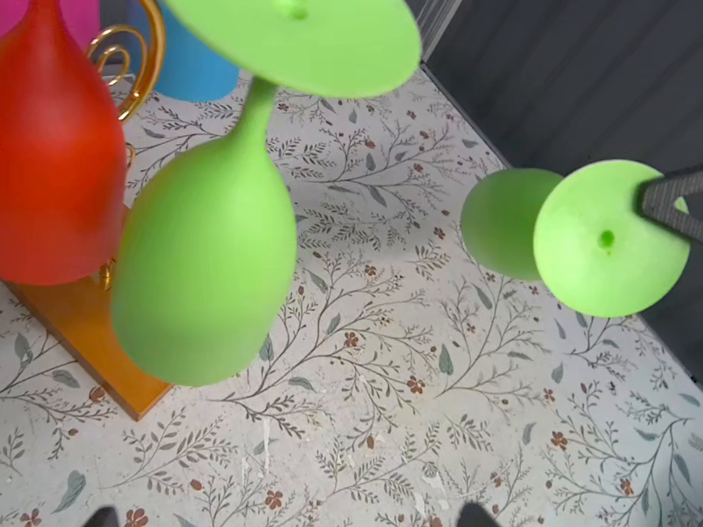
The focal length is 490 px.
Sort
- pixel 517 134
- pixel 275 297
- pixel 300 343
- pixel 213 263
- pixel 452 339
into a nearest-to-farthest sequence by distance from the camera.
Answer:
pixel 213 263, pixel 275 297, pixel 300 343, pixel 452 339, pixel 517 134

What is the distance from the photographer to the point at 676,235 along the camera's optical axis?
0.268 m

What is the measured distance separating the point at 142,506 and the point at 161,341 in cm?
20.6

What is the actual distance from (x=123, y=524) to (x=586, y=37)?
783 mm

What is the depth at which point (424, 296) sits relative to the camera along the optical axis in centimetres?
57.0

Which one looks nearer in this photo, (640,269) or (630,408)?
(640,269)

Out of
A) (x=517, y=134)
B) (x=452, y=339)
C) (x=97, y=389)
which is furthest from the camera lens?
(x=517, y=134)

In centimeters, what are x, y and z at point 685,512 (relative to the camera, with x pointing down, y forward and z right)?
(23.6, 56.1, 33.2)

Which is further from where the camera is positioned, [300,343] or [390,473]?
[300,343]

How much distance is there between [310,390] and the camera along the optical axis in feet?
1.472

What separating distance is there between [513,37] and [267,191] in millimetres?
753

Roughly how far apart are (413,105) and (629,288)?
0.551 meters

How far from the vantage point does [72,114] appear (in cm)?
19.4

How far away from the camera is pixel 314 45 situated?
4.82 inches

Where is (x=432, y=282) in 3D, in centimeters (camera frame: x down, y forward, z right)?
(1.9, 58.6, 8.7)

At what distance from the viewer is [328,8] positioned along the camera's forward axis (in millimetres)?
135

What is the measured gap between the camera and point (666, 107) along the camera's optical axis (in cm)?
69.2

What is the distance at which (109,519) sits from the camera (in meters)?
0.086

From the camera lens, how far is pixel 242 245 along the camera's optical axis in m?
0.178

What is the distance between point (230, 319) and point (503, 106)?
76.6cm

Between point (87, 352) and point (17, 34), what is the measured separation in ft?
0.806

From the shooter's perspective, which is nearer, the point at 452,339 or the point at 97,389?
the point at 97,389

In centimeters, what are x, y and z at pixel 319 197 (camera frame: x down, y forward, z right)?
(-7.3, 58.4, -4.1)
